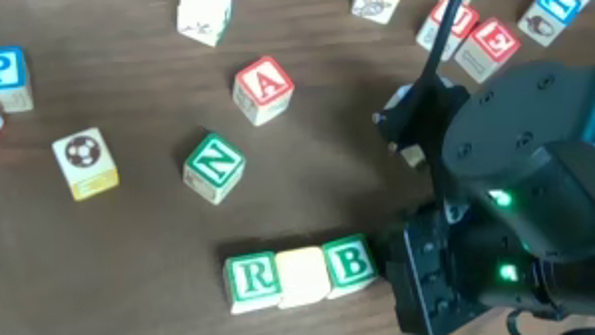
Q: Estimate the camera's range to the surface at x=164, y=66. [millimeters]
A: 464 millimetres.
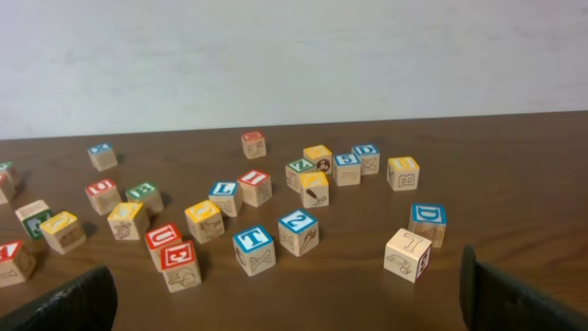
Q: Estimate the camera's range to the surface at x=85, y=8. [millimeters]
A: 538 millimetres.
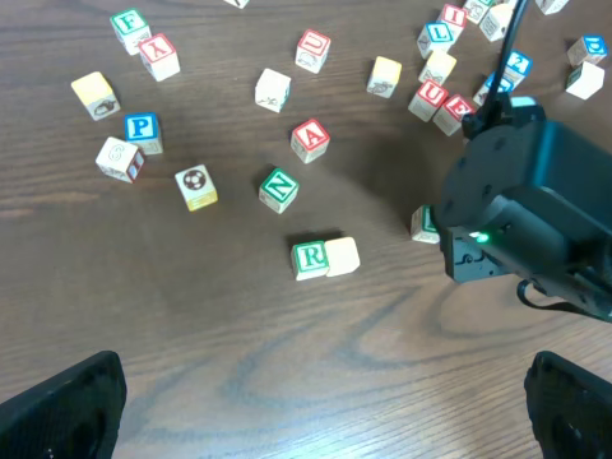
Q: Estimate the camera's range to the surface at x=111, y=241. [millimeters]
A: 403 millimetres.
